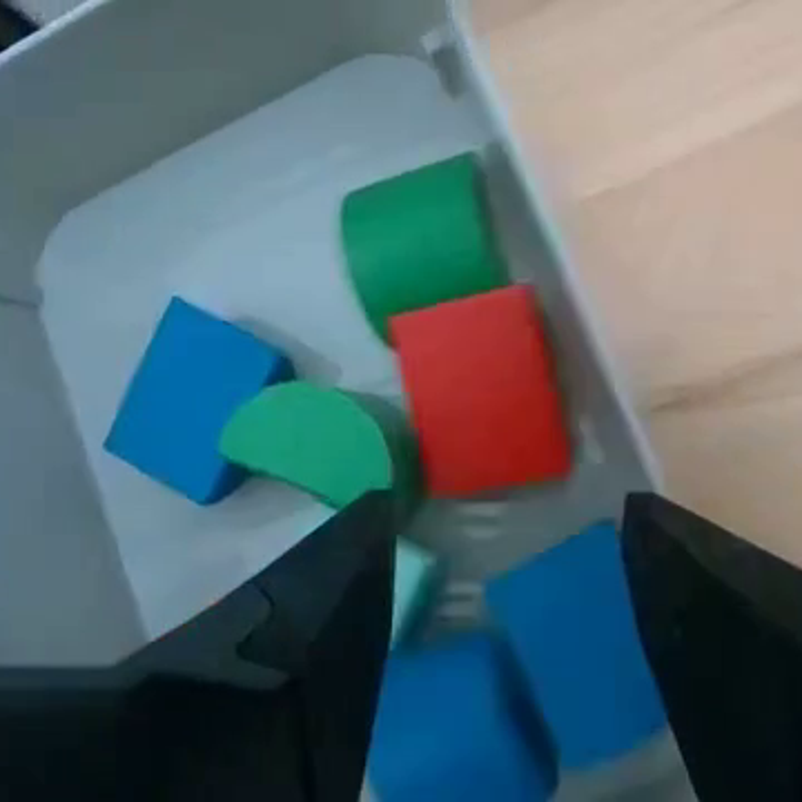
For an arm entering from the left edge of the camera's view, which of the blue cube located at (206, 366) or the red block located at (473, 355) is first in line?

The blue cube

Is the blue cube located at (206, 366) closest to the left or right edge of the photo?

Left

